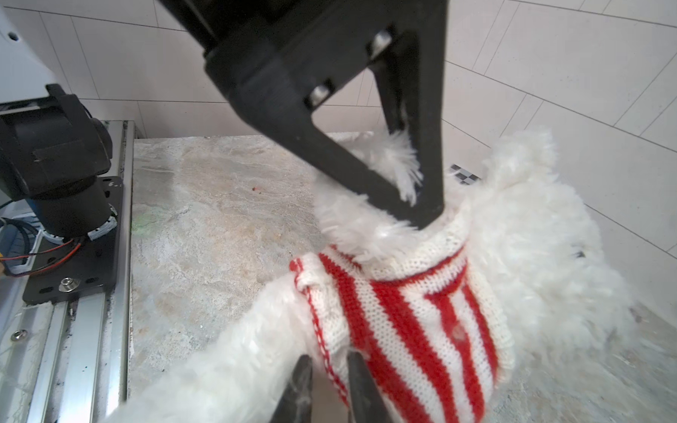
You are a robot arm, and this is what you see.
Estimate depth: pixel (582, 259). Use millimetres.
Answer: Approx. 139 mm.
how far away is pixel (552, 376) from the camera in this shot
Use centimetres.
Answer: Approx. 30.9 cm.
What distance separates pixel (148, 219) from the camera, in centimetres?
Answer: Approx. 34.4 cm.
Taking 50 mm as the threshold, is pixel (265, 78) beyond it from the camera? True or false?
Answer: True.
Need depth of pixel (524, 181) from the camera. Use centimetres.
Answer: Approx. 16.0 cm.
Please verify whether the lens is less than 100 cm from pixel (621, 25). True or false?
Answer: True.
